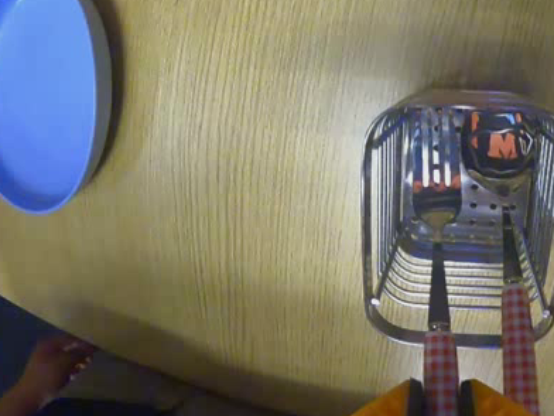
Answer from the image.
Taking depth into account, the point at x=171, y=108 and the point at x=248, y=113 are 59 mm apart.
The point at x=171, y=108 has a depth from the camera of 298 mm.
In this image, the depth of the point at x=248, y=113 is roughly 275 mm.
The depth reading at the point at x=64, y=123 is 337 mm.
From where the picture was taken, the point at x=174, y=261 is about 348 mm away.
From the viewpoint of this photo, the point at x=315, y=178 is 273 mm away.
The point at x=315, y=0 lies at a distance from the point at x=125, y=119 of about 164 mm.
